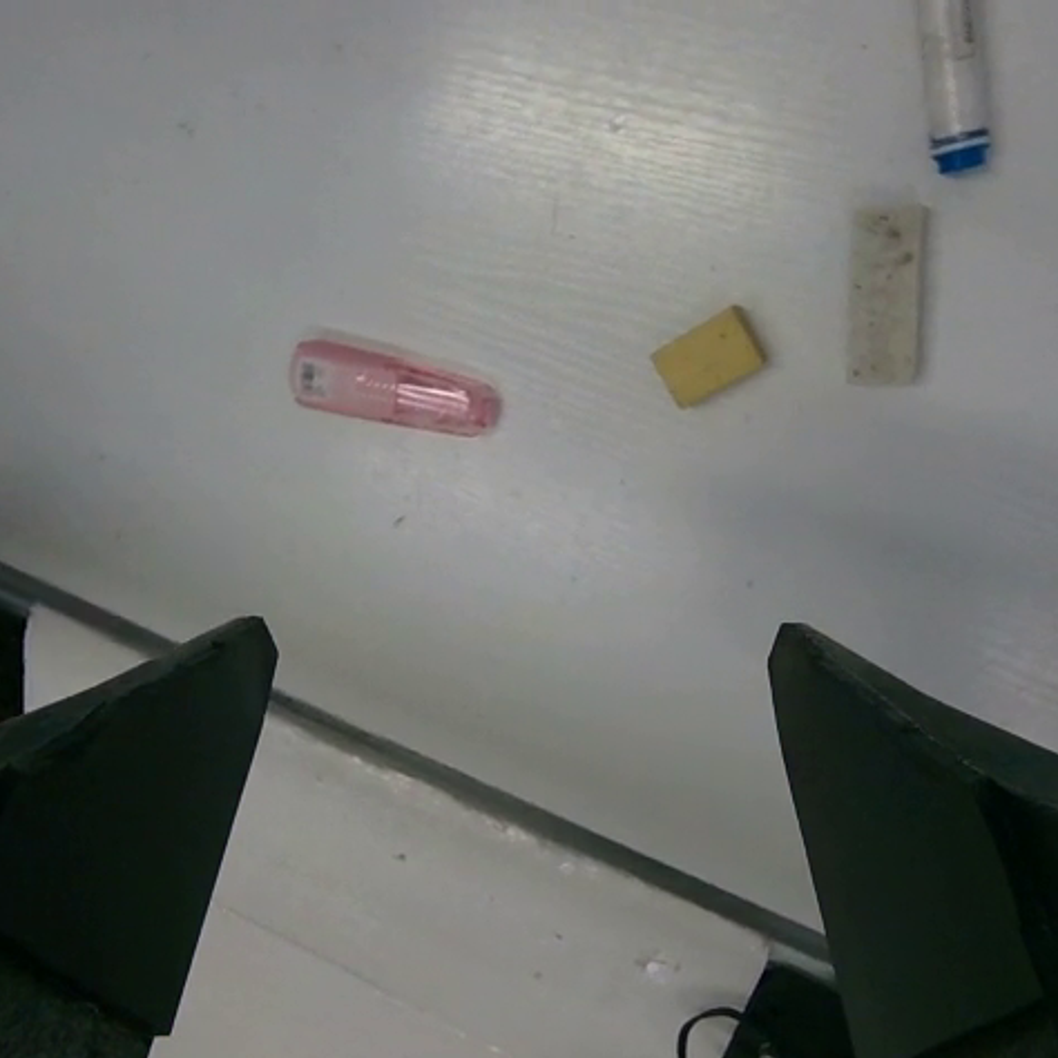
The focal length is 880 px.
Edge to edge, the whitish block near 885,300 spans 0.020 meters.
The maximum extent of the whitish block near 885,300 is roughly 0.053 meters.
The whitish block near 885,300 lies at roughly 0.269 meters from the camera.
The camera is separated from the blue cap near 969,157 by 0.247 meters.
